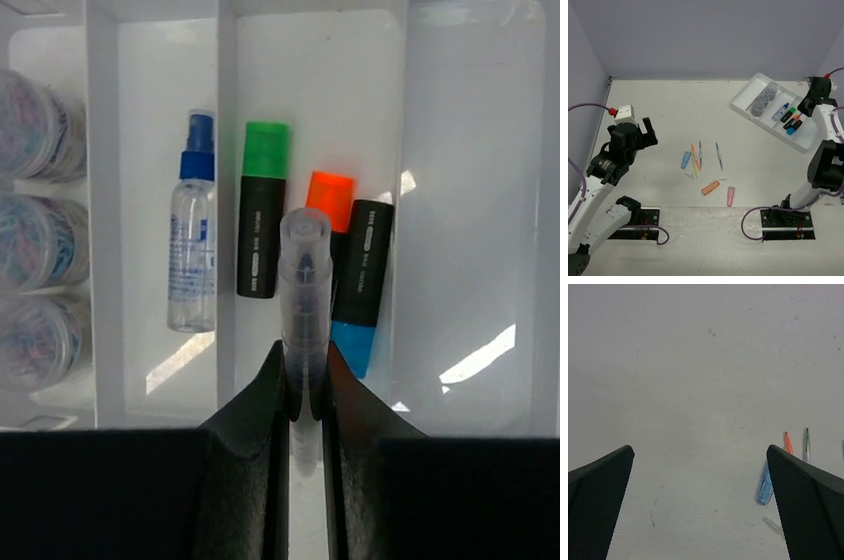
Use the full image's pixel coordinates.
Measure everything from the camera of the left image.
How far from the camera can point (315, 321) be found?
8.4cm

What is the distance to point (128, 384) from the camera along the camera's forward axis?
0.32 m

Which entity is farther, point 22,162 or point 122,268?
point 122,268

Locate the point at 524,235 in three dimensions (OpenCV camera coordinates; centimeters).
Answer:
(14.4, -2.6, 26.0)

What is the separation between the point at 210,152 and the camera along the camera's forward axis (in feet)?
0.90

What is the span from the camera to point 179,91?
0.972ft

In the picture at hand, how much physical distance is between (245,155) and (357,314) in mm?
115

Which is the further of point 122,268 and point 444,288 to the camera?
point 122,268

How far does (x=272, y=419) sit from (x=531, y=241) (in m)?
0.23

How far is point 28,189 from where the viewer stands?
316 mm

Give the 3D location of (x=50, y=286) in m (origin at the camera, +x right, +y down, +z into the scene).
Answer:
(-0.139, 0.004, 0.288)

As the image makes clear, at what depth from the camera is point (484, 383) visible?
0.27 metres

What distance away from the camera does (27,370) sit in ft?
0.93

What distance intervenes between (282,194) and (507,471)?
0.26m

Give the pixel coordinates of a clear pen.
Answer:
[307, 280]

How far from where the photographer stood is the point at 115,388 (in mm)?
315

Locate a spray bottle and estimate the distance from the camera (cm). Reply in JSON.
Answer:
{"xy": [194, 234], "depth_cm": 27.7}

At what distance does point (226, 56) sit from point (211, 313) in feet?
0.50
